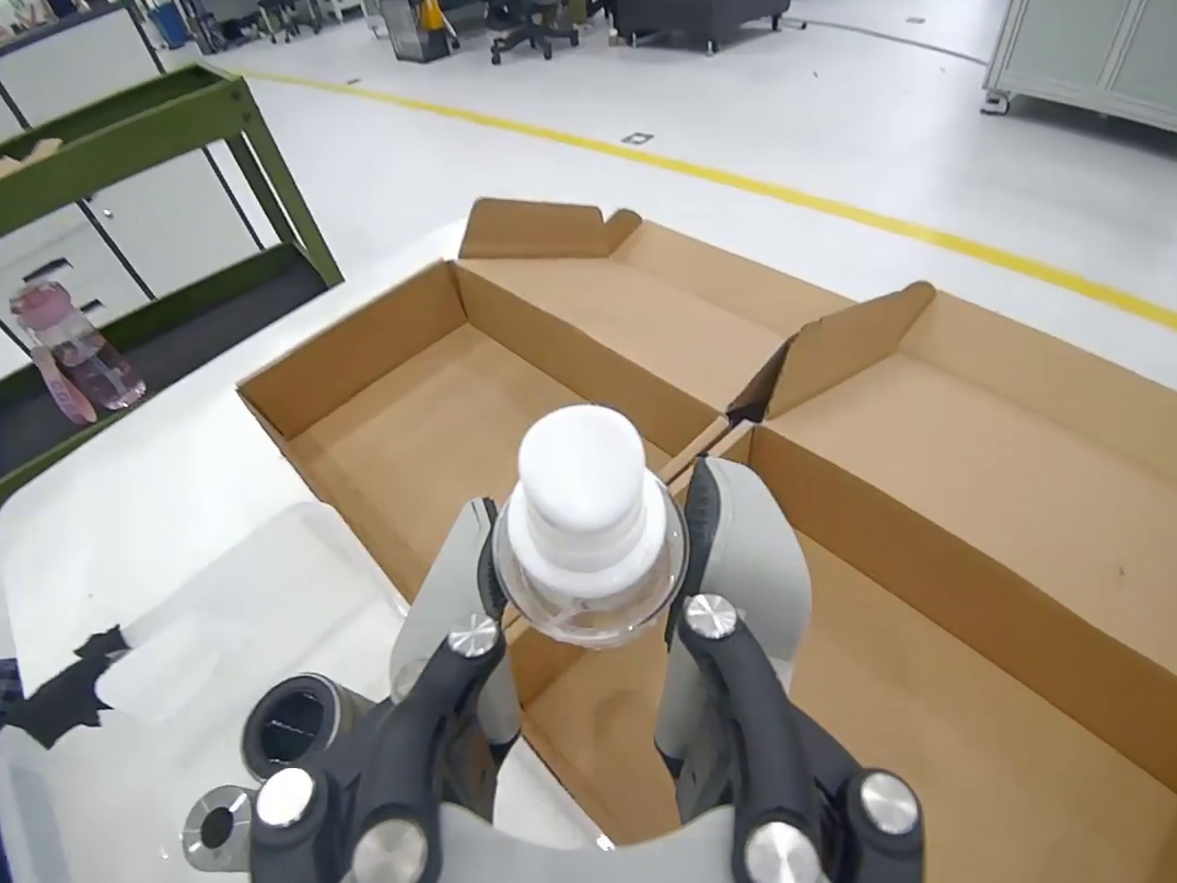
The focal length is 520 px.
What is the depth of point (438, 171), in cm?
238.4
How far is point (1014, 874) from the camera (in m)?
0.227
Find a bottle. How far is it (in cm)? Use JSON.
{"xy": [42, 308], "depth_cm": 72.2}
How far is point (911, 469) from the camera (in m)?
0.295
